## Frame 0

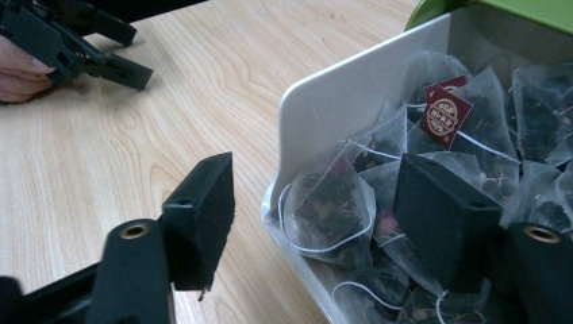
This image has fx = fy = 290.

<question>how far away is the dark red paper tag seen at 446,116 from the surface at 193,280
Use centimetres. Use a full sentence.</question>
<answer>The surface at 193,280 and the dark red paper tag seen at 446,116 sit about 11.0 cm from each other.</answer>
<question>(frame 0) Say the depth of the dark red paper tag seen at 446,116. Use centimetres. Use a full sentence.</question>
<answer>The camera is separated from the dark red paper tag seen at 446,116 by 11.9 cm.</answer>
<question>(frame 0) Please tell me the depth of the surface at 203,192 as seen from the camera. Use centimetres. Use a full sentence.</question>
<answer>Along the camera's viewing axis, the surface at 203,192 is 7.6 cm out.</answer>
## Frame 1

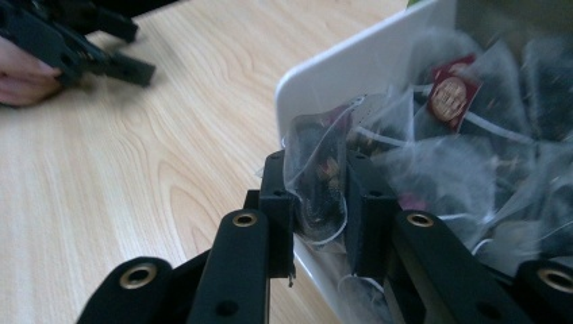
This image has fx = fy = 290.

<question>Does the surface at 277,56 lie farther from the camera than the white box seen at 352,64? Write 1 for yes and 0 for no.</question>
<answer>1</answer>
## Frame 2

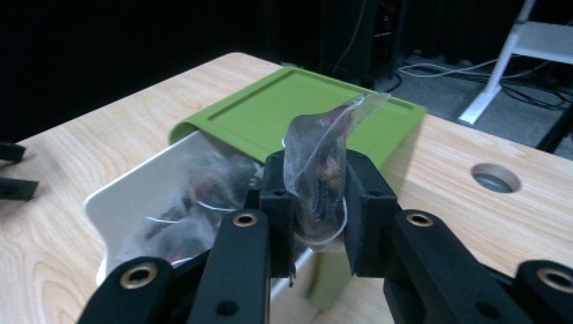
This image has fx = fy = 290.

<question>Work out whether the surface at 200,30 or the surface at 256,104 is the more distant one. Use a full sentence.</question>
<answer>Out of the surface at 200,30 and the surface at 256,104, the one further from the camera is the surface at 200,30.</answer>
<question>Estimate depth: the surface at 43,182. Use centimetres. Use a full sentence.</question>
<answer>The photo places the surface at 43,182 at a depth of 36.5 cm.</answer>
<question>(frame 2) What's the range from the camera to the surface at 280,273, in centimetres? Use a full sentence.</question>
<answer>The z-distance from the camera to the surface at 280,273 is 8.2 cm.</answer>
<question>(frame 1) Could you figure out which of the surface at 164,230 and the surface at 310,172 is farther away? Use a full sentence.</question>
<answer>Of the surface at 164,230 and the surface at 310,172, the more distant from the viewpoint is the surface at 164,230.</answer>
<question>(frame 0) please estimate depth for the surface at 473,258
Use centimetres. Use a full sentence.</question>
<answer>In camera coordinates, the surface at 473,258 has a depth of 6.7 cm.</answer>
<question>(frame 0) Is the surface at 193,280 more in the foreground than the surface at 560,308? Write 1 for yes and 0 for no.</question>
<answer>0</answer>
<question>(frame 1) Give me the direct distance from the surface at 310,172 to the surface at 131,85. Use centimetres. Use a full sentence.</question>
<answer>The distance of the surface at 310,172 from the surface at 131,85 is about 27.3 cm.</answer>
